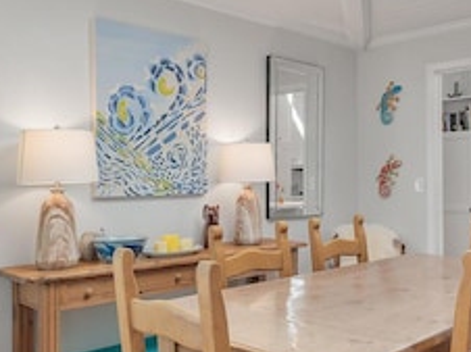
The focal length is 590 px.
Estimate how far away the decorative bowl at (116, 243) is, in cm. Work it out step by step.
Endpoints: (93, 248), (144, 248)
True span ≈ 26.8 cm
Apparent span = 144 - 93 = 51 px
Depth = focal length × true span / apparent span = 590 × 26.8 / 51 = 310.0 cm
